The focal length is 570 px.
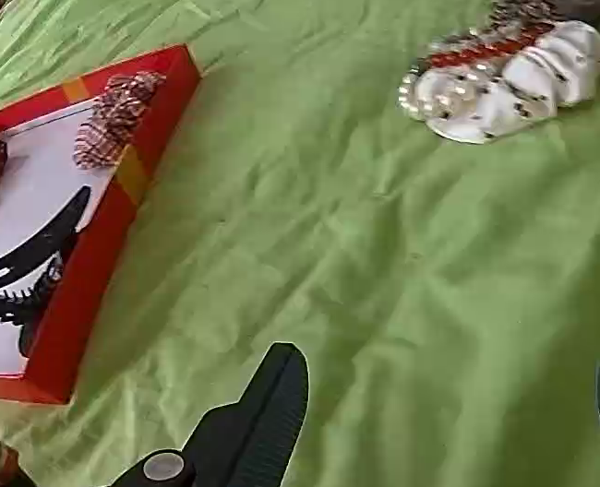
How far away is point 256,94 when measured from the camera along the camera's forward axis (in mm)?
353

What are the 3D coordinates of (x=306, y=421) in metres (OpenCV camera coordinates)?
(0.000, 0.063, 0.197)

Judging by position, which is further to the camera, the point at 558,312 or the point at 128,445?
the point at 128,445

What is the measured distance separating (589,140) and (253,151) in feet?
0.589

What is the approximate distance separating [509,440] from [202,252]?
0.594 feet

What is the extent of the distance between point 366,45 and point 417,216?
0.484 ft

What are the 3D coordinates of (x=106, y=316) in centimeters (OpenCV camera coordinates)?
(-10.2, 3.8, 28.2)

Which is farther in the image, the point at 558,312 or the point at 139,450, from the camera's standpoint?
the point at 139,450

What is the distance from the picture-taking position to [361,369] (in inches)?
7.96

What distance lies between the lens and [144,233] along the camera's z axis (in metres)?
0.314

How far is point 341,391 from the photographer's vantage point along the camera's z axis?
199mm

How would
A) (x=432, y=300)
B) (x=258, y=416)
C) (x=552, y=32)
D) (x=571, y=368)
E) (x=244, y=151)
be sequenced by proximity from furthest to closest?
(x=244, y=151)
(x=552, y=32)
(x=432, y=300)
(x=571, y=368)
(x=258, y=416)

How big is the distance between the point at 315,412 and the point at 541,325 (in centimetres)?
8.5

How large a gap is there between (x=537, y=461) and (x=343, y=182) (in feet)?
0.539

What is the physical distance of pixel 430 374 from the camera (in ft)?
0.615

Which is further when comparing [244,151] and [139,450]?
[244,151]

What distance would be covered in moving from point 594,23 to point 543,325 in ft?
0.616

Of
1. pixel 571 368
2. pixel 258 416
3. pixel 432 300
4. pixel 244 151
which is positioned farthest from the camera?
pixel 244 151

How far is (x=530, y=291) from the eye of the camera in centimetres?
17.8

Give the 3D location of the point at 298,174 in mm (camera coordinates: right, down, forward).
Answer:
(-1, -35, 288)

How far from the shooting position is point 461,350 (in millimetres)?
188

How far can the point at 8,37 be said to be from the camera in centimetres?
68.0

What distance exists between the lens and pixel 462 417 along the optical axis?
0.170 m
